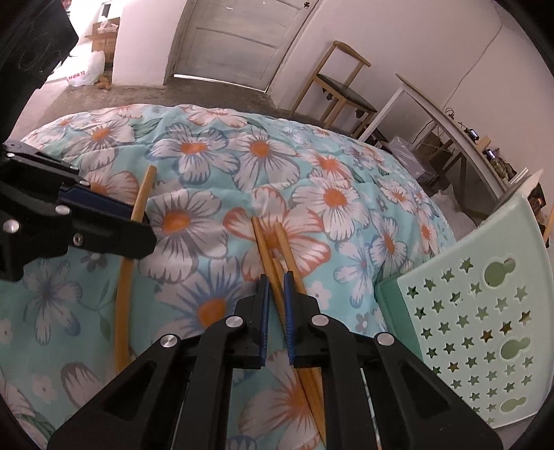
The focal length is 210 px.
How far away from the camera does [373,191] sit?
0.687ft

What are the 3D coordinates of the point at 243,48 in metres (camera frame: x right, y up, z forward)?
(-0.230, 1.335, 1.149)

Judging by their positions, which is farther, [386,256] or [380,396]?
[386,256]

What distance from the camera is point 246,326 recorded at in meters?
0.08

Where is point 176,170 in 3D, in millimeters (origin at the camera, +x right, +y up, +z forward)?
(-67, 40, 131)

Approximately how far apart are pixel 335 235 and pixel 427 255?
0.498ft

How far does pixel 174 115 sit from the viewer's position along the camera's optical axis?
160 millimetres

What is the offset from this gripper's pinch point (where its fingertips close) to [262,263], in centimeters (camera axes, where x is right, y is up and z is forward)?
(-0.8, 1.6, -0.4)

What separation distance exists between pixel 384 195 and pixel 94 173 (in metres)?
0.28

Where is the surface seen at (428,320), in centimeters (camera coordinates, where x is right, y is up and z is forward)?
(11.6, -6.9, 11.9)

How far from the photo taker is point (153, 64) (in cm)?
89.7

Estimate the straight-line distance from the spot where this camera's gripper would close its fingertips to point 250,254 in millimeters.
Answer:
26

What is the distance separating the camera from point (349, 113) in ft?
5.16

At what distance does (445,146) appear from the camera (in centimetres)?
120.8

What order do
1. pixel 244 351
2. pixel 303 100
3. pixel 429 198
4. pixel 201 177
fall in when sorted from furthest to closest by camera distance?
pixel 303 100 → pixel 429 198 → pixel 201 177 → pixel 244 351

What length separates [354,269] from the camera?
144 mm

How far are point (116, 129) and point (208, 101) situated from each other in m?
1.29

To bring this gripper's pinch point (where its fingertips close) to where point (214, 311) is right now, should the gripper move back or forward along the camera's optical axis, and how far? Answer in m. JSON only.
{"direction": "back", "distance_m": 0.031}

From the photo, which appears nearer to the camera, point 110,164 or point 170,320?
point 170,320

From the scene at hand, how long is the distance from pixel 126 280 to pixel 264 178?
0.12 meters

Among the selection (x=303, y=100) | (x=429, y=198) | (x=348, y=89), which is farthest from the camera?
(x=303, y=100)

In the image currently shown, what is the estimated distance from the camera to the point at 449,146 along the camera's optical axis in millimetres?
1208

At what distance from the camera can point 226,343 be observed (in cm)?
6.7

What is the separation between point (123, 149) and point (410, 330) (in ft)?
0.86

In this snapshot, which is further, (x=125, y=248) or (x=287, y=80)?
(x=287, y=80)

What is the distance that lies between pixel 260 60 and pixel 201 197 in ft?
5.62

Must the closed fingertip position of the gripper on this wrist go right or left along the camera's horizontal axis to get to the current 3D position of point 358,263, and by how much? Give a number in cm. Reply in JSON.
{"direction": "right", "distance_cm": 6.0}
